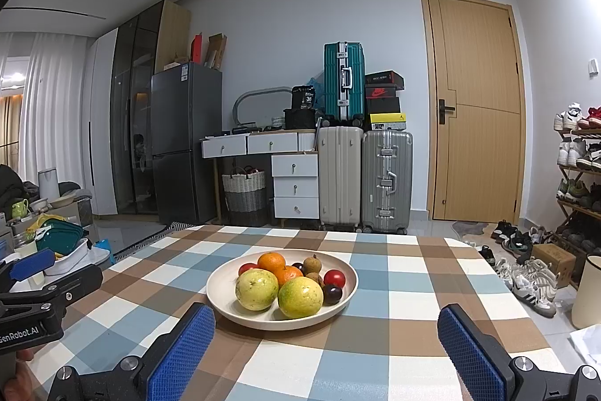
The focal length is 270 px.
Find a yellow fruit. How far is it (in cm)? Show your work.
Location: (257, 290)
Endpoints: (245, 309), (264, 269)
Size in pixels = √((264 - 245)² + (309 - 269)²) = 44 px
Actual size ≈ 5.2 cm
Depth = focal length × actual size / size in pixels = 270 × 5.2 / 44 = 31.9 cm
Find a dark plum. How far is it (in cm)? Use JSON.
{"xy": [332, 293], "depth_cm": 32.9}
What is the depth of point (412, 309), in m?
0.32
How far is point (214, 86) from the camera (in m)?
2.16
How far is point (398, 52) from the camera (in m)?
1.95
